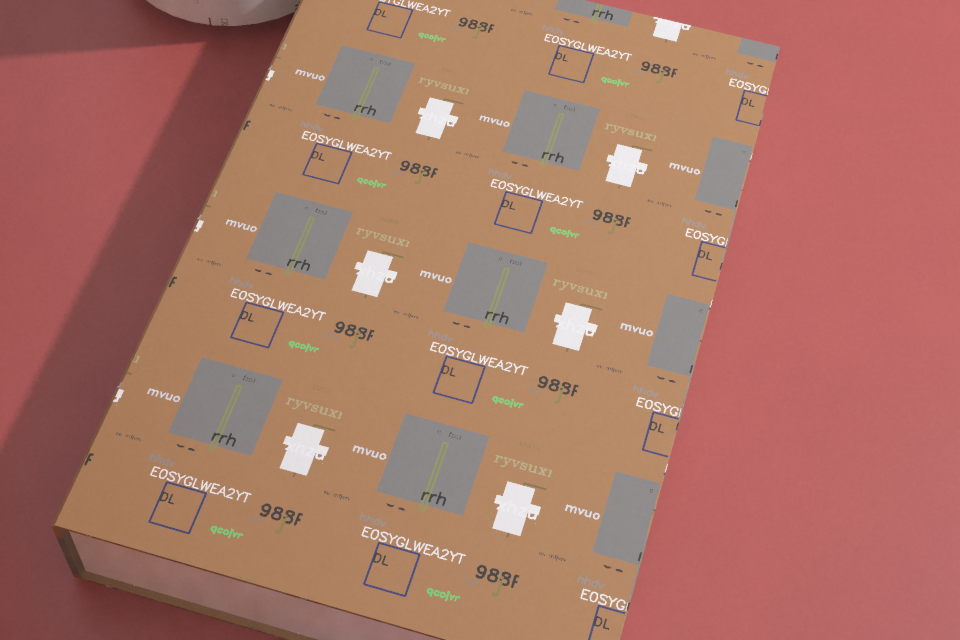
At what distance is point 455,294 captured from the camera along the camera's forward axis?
1.427 ft

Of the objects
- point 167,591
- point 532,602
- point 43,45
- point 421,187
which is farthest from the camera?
point 43,45

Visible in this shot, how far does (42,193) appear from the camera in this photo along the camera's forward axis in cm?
48.6

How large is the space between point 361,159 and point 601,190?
0.063m

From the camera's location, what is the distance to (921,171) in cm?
49.6

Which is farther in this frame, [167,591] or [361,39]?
[361,39]

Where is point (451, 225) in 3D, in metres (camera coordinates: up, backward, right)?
(0.024, -0.446, -0.007)

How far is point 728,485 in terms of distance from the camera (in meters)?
0.442

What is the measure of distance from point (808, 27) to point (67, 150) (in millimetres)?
221

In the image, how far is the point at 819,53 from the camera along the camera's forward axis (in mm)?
518

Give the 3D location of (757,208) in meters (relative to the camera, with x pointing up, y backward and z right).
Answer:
(0.031, -0.488, 0.078)

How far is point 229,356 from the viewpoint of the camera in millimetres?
424

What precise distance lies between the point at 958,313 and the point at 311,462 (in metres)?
0.183

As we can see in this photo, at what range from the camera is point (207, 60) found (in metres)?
0.512

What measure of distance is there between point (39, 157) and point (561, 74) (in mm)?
149

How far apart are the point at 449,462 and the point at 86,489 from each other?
0.084 meters

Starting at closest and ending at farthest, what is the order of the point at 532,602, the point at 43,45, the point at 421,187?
the point at 532,602 < the point at 421,187 < the point at 43,45

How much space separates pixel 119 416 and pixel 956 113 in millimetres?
256

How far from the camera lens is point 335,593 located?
0.392 metres

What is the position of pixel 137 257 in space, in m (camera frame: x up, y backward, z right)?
(0.017, -0.475, -0.093)

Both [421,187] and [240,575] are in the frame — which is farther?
[421,187]

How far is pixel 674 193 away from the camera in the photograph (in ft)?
1.485
